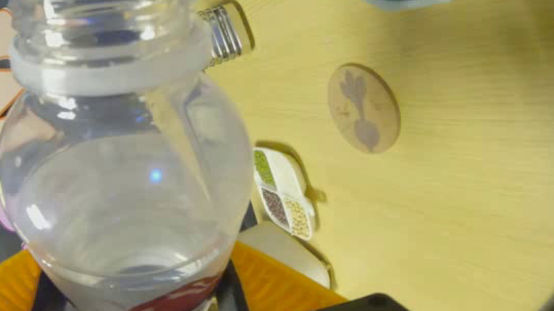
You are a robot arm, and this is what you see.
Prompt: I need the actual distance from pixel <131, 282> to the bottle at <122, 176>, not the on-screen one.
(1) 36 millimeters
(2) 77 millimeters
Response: 1

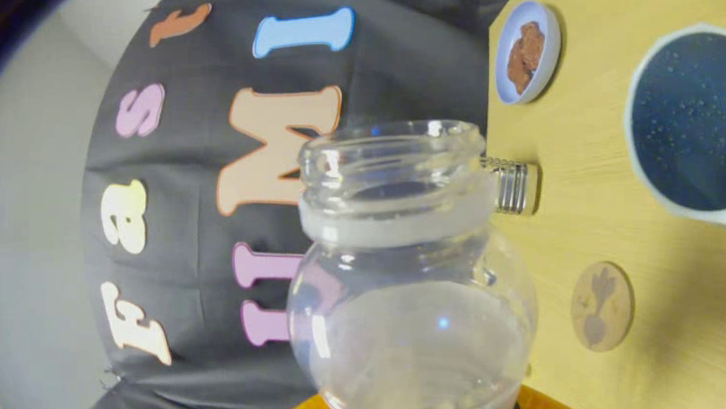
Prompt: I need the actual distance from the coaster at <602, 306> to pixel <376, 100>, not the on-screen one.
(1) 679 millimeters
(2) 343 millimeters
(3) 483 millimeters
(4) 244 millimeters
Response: 1

